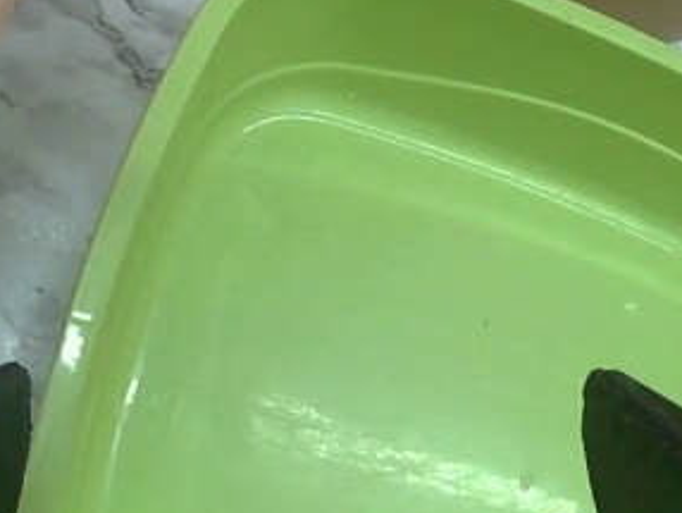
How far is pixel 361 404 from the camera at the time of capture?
329 millimetres

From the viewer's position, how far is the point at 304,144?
338mm

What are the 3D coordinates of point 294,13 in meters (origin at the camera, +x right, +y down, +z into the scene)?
(-0.014, -0.075, 0.288)

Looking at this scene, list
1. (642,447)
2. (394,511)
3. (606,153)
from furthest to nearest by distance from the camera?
(606,153)
(394,511)
(642,447)

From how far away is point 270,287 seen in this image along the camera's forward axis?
0.324 m

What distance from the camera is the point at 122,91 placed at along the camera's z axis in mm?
317

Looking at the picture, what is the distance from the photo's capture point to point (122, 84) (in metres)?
0.317

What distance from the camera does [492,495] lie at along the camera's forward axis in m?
0.343

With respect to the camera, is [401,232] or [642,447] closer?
[642,447]

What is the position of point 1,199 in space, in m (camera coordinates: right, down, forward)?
(-0.107, -0.018, 0.295)

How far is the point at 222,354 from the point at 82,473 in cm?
5.9

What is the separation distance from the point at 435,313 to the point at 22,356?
14.6cm

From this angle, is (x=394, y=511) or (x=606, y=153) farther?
(x=606, y=153)

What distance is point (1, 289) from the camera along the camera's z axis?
0.951 ft

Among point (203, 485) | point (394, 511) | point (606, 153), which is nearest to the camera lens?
point (203, 485)

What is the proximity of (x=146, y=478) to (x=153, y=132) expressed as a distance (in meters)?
0.119

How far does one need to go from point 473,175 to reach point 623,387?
0.236 m

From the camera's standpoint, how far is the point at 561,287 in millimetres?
372

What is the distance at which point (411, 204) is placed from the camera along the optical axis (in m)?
0.352

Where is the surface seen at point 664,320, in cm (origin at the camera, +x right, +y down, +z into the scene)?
(13.5, 2.7, 38.9)

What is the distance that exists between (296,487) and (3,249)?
4.85 inches

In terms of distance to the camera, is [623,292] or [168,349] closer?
[168,349]

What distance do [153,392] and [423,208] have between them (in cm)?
12.2
